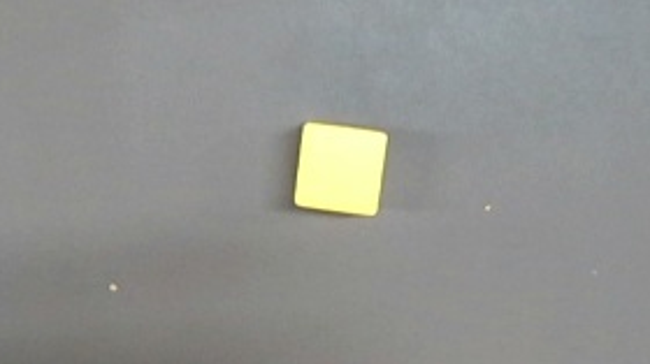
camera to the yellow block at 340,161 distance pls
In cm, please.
54.0
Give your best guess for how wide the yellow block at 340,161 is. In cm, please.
4.9
